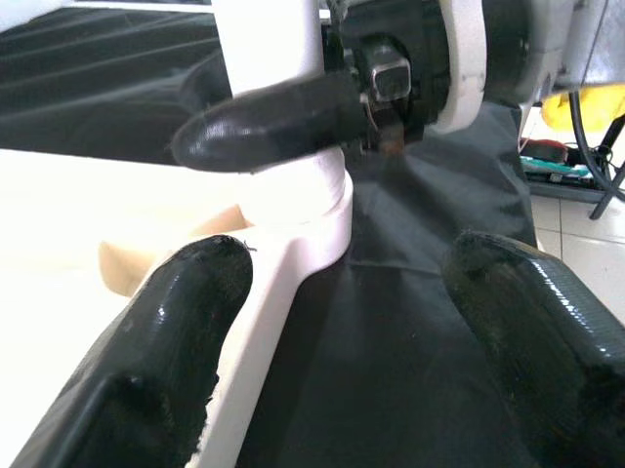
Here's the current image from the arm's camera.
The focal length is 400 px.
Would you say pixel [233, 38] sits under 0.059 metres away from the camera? nope
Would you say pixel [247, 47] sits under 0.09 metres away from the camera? nope
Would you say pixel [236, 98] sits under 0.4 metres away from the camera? yep
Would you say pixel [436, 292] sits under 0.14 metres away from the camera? nope
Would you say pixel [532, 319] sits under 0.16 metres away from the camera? yep
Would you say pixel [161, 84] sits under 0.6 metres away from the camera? yep
